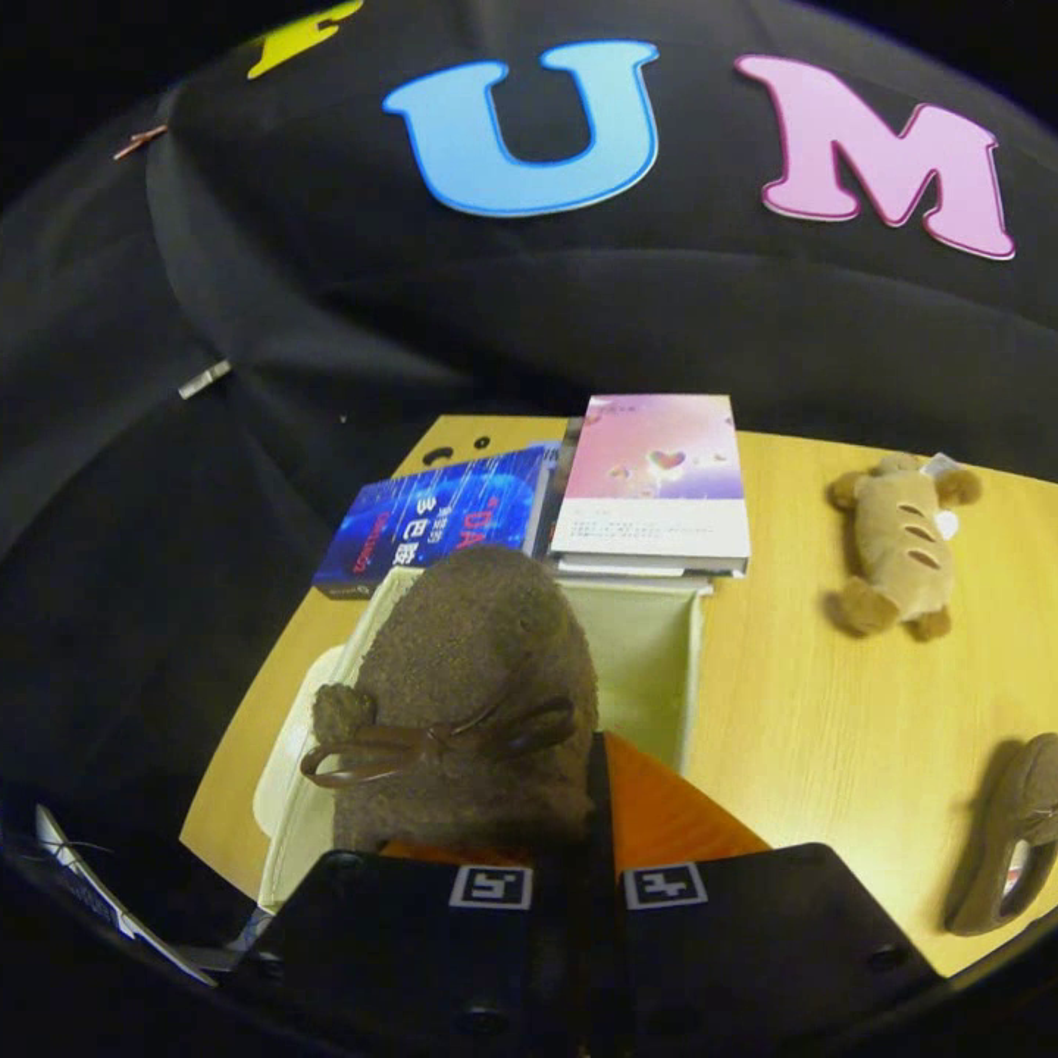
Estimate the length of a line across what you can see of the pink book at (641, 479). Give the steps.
Real span: about 16.0 cm
Opposite edges: (567, 474), (743, 486)
Span in pixels = sqrt((743 - 567)^2 + (486 - 474)^2) = 176 px
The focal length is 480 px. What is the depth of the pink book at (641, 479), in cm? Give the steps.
Depth = focal length * real span / span in pixels = 480 * 16.0 / 176 = 43.6 cm
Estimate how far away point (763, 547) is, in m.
0.473
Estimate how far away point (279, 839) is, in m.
0.173
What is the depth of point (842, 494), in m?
0.479
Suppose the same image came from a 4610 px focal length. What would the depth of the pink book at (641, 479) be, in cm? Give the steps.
Depth = focal length * real span / span in pixels = 4610 * 16.0 / 176 = 419.1 cm
